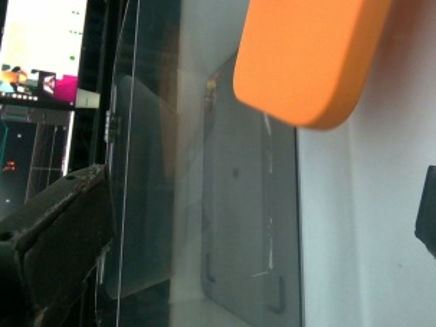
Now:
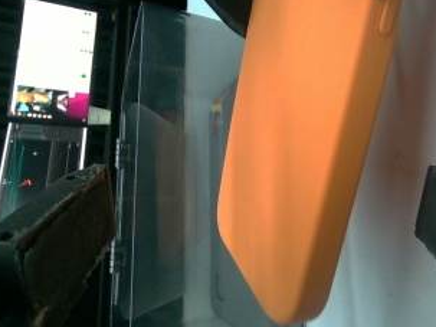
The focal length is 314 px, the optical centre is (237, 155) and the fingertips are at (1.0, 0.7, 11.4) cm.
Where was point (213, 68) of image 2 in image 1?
[210, 39]
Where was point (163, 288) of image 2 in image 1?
[150, 270]
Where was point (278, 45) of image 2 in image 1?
out of view
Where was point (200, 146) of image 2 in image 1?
[193, 127]
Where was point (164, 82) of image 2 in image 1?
[158, 58]
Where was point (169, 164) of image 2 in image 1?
[160, 143]
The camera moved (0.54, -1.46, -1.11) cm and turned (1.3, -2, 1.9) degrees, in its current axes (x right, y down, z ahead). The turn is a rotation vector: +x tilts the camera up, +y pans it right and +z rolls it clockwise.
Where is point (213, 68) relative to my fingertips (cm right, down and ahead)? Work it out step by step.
In image 1: (210, 39)
Lens distortion: small
Corrected for the turn = (210, 39) rotated by (-1.3, 2, -1.9) degrees = (218, 48)
Shift in y = 48 − 68 = -20 px
Pixels from centre = 48 − 155 = -107 px
Depth = (focal length × move down − pixels from centre × move ahead) ÷ shift = (314 × (-1.46) − (-107) × (-1.11)) ÷ (-20) = (-458.44 − 118.77) ÷ (-20) = -577.21 ÷ (-20) = 28.9 cm
Right of the camera = (x − centre x) × depth ÷ focal length = (213 − 237) × 28.9 ÷ 314 = -2.2 cm
Down from the camera = (y − centre y) × depth ÷ focal length = (68 − 155) × 28.9 ÷ 314 = -8.0 cm
Offset = (right, down, depth) − fingertips = (-2.2, -8.0, 28.9) − (1.0, 0.7, 11.4) = (-3.2, -8.7, 17.5) cm
Would the fingertips close on that exact spot? no
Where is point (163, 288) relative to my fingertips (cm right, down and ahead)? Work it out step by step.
In image 1: (150, 270)
Lens distortion: small
Corrected for the turn = (150, 270) rotated by (-1.3, 2, -1.9) degrees = (165, 280)
Shift in y = 280 − 288 = -8 px, too small to triangulate
Estimated depth ≈ 32.4 cm
Right of the camera = (x − centre x) × depth ÷ focal length = (163 − 237) × 32.4 ÷ 314 = -7.6 cm
Down from the camera = (y − centre y) × depth ÷ focal length = (288 − 155) × 32.4 ÷ 314 = 13.7 cm
Offset = (right, down, depth) − fingertips = (-7.6, 13.7, 32.4) − (1.0, 0.7, 11.4) = (-8.6, 13.0, 21.0) cm
Would the fingertips close on that exact spot? no
